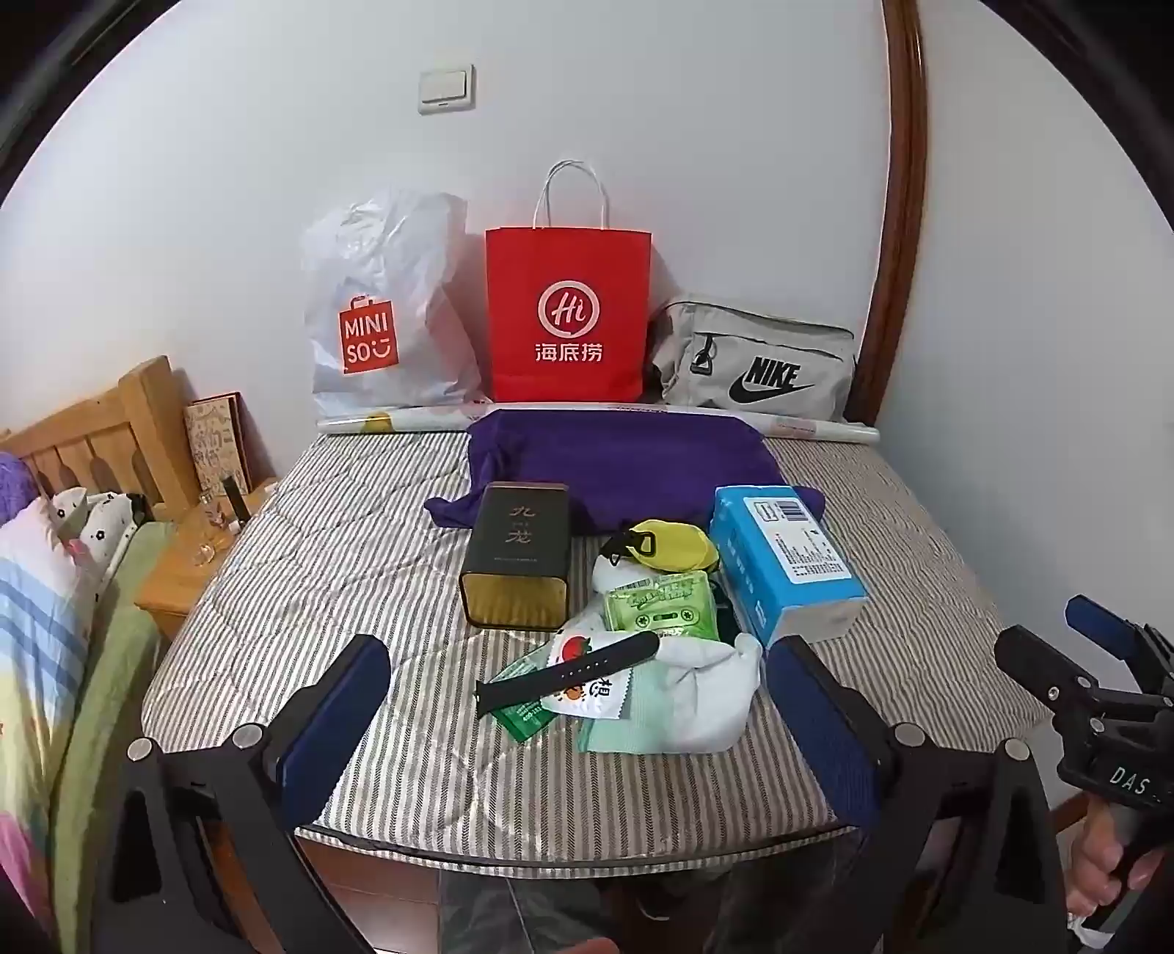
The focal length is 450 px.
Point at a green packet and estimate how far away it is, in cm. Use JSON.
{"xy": [674, 604], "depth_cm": 30.0}
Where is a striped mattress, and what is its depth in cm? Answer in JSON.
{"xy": [344, 555], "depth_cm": 40.4}
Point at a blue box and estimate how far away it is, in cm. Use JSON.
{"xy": [789, 581], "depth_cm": 31.8}
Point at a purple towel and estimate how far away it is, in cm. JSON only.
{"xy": [629, 468], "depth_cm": 53.9}
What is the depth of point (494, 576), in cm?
31.3
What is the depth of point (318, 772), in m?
0.07
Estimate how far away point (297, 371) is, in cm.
69.8
